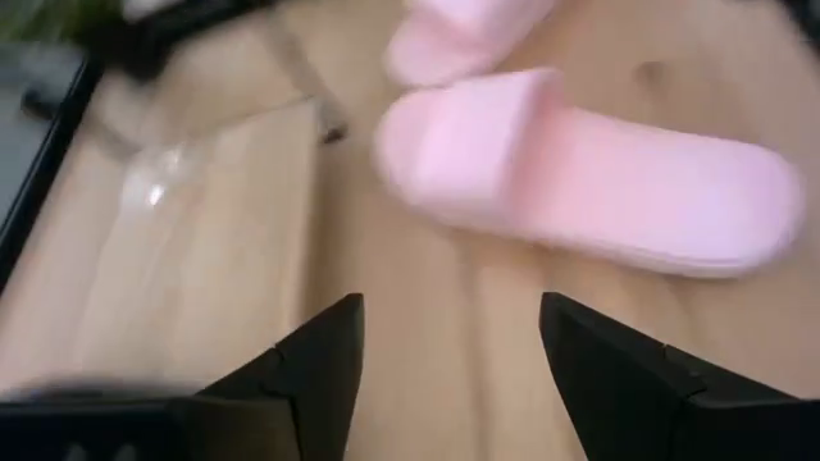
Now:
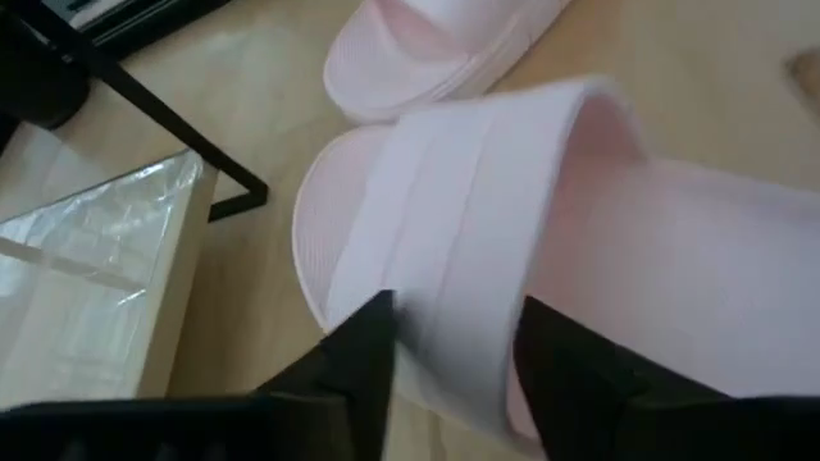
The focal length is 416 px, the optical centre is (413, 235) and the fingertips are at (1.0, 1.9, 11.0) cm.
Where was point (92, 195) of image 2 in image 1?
[261, 120]
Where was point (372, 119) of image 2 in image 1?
[426, 85]
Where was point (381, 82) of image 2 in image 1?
[429, 63]
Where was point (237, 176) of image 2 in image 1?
[331, 117]
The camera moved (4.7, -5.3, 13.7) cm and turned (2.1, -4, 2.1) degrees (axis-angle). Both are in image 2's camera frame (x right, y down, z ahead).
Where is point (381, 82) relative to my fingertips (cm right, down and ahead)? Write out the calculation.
Match in image 1: (429, 63)
Lens distortion: small
Corrected for the turn = (429, 63) rotated by (-2.1, 4, -2.1) degrees = (452, 79)
Shift in x = 452 − 381 = 71 px
Pixels from centre = 452 − 413 = 39 px
Depth = (focal length × move right − pixels from centre × move ahead) / shift = (416 × 4.7 − 39 × 13.7) / 71 = (1955.2 − 534.3) / 71 = 1420.9 / 71 = 20.0 cm
Right of the camera = (x − centre x) × depth / focal length = (381 − 413) × 20.0 / 416 = -1.5 cm
Down from the camera = (y − centre y) × depth / focal length = (82 − 235) × 20.0 / 416 = -7.4 cm
From the fingertips = (right, down, depth) − fingertips = (-1.5, -7.4, 20.0) − (1.0, 1.9, 11.0) = (-2.5, -9.3, 9.0) cm
Between the fingers? no
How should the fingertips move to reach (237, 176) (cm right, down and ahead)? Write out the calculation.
Match in image 1: (331, 117)
Lens distortion: small
Corrected for the turn = (331, 117) rotated by (-2.1, 4, -2.1) degrees = (358, 137)
Shift in x = 358 − 237 = 121 px
Pixels from centre = 358 − 413 = -55 px
Depth = (focal length × move right − pixels from centre × move ahead) / shift = (416 × 4.7 − (-55) × 13.7) / 121 = (1955.2 − (-753.5)) / 121 = 2708.7 / 121 = 22.4 cm
Right of the camera = (x − centre x) × depth / focal length = (237 − 413) × 22.4 / 416 = -9.5 cm
Down from the camera = (y − centre y) × depth / focal length = (176 − 235) × 22.4 / 416 = -3.2 cm
From the fingertips = (right, down, depth) − fingertips = (-9.5, -3.2, 22.4) − (1.0, 1.9, 11.0) = (-10.5, -5.1, 11.4) cm
Between the fingers? no
